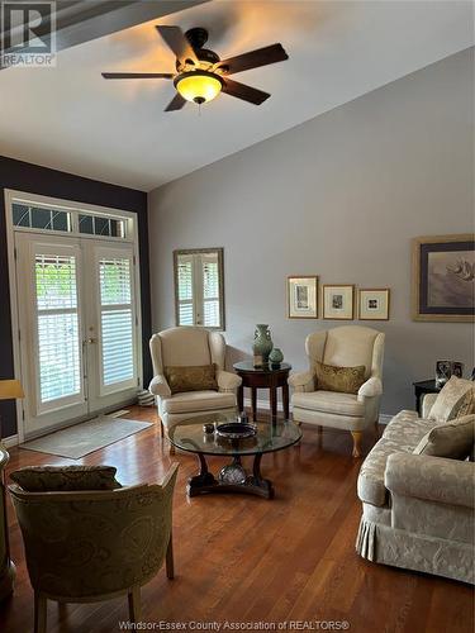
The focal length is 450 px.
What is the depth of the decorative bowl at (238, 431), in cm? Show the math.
Edge pixels: (215, 430), (256, 430)
Physical size: about 30.6 cm
Apparent size = 256 - 215 = 41 px
Distance from the camera = focal length * physical size / apparent size = 450 * 30.6 / 41 = 335.9 cm
